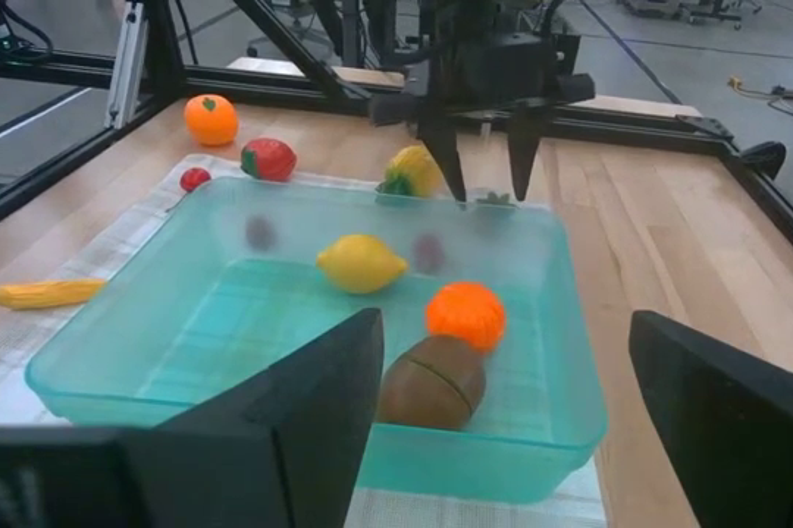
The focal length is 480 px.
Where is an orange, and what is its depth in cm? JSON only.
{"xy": [210, 116], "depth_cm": 49.2}
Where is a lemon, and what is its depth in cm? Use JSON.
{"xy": [360, 264], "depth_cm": 32.9}
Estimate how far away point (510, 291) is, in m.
0.368
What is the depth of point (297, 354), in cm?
8.5
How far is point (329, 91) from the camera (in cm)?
60.2
